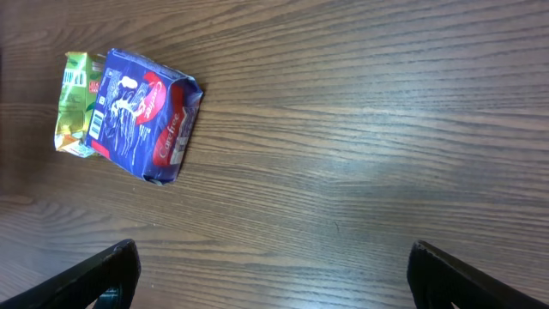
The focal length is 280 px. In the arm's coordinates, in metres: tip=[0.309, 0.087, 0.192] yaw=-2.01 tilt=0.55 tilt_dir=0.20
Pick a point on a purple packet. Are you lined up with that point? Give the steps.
Purple packet: at (149, 95)
Where the gripper would land: (340, 188)
Offset right in the picture: about -0.196 m
Offset up in the picture: about 0.097 m
Picture right, in the arm's axes = (cos(yaw), sin(yaw)) = (cos(-2.01), sin(-2.01)) = (-0.425, -0.905)
Picture up, in the arm's axes = (-sin(yaw), cos(yaw)) = (0.905, -0.425)
Move = offset right * picture right + offset up * picture up = -0.196 * (-0.425, -0.905) + 0.097 * (0.905, -0.425) = (0.171, 0.136) m
Goal = tip + move = (0.309, 0.087) + (0.171, 0.136) = (0.480, 0.223) m
Length of the move = sqrt(0.171^2 + 0.136^2) = 0.218 m
Lined up (within 0.02 m)? 0.218 >= 0.02, so no
